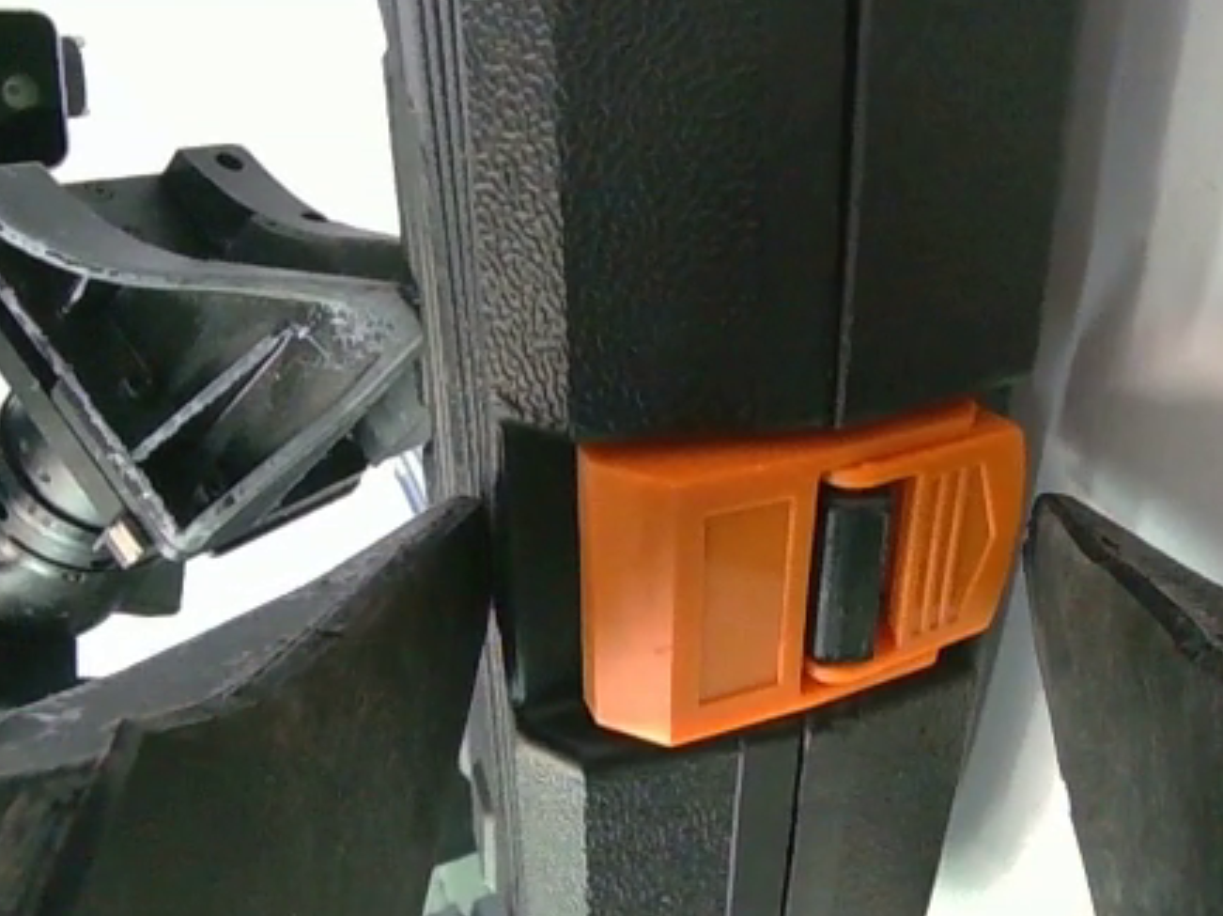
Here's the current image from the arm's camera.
Query: What's the overall length of the orange latch located at (694, 531)?
Result: About 0.06 m.
Query: distance from camera to the orange latch located at (694, 531)?
Result: About 0.12 m.
